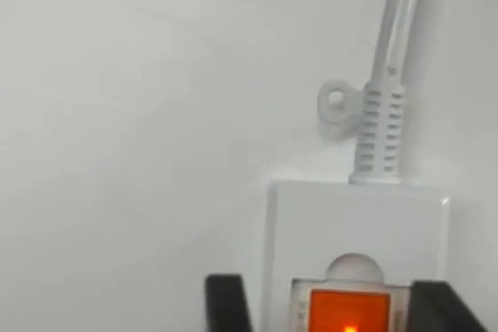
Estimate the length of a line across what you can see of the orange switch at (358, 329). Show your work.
Actual span ≈ 2.1 cm
Endpoints: (308, 326), (387, 331)
Span in the image = sqrt((387 - 308)^2 + (331 - 326)^2) = 79 px
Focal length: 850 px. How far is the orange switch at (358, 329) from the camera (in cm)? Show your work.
Distance = focal length * actual span / span in the image = 850 * 2.1 / 79 = 22.6 cm
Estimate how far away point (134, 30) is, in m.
0.270
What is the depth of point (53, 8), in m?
0.273
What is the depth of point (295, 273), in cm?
23.5
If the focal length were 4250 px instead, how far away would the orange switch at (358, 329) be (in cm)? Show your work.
Distance = focal length * actual span / span in the image = 4250 * 2.1 / 79 = 113.0 cm
